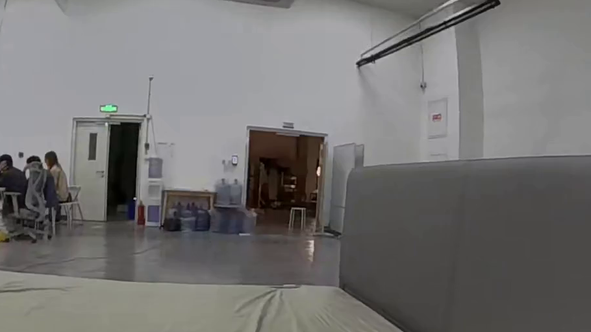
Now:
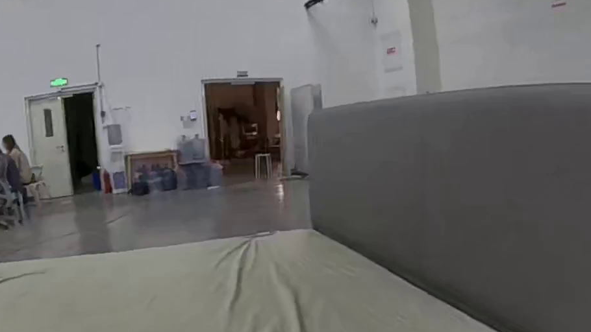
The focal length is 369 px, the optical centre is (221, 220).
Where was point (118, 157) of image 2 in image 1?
[155, 191]
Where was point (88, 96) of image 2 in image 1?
[134, 126]
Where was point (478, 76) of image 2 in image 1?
[520, 149]
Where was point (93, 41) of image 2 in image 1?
[146, 74]
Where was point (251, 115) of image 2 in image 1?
[292, 167]
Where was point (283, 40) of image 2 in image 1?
[332, 96]
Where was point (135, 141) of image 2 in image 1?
[174, 177]
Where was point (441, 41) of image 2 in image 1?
[486, 111]
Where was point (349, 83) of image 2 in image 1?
[392, 147]
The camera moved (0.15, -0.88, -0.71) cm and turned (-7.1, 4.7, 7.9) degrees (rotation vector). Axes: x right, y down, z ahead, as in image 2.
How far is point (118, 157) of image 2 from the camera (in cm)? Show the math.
Match in image 1: (155, 191)
Lens distortion: small
Corrected for the turn = (155, 191) rotated by (7.1, -4.7, -7.9) degrees = (115, 155)
Shift in x = 115 - 118 = -3 px, too small to triangulate
Estimated depth ≈ 669.6 cm
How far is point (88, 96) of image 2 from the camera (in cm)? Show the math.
Match in image 1: (134, 126)
Lens distortion: too large to triangulate
Estimated depth ≈ 666.9 cm
